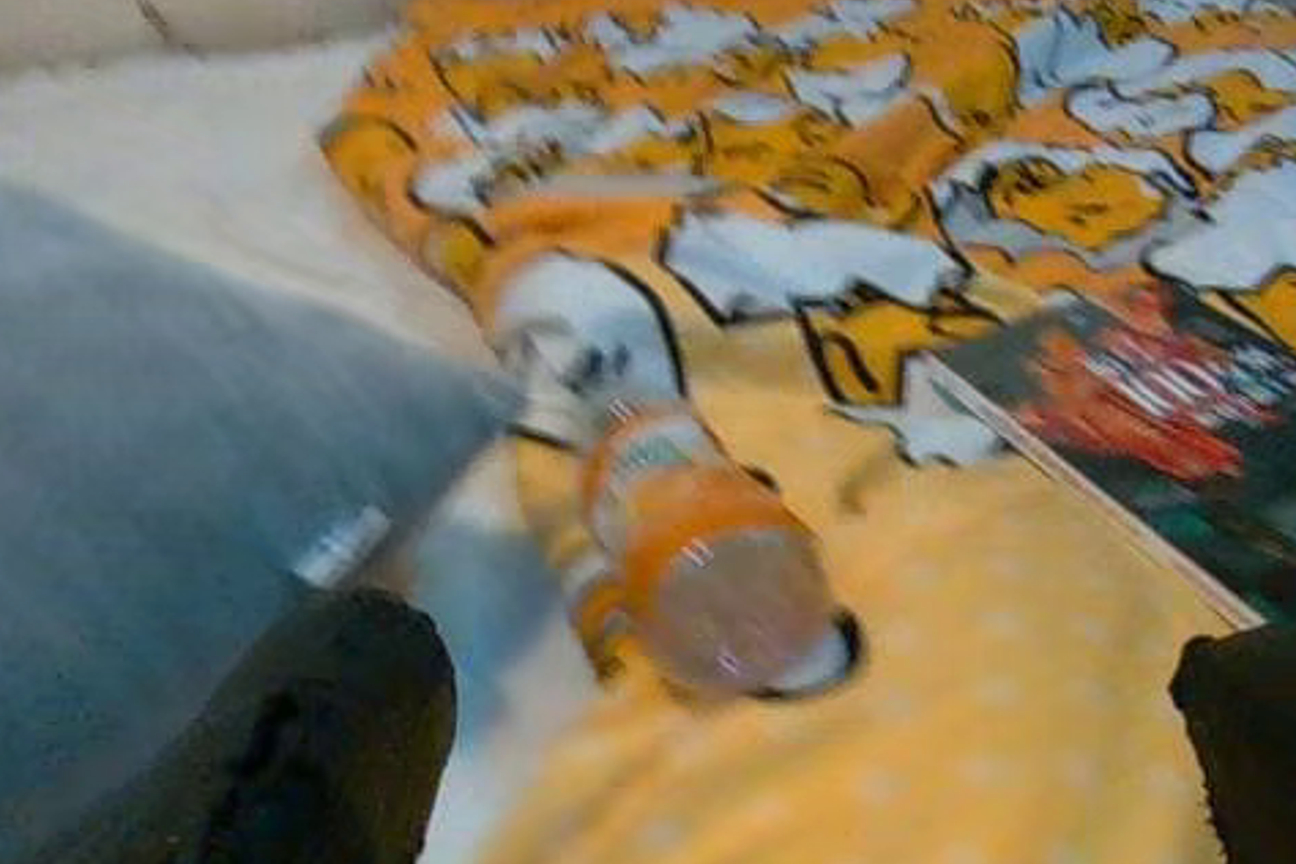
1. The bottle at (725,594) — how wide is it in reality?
5.3 cm
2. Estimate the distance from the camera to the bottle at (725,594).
30.7 cm
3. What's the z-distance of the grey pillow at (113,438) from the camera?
29.9 cm
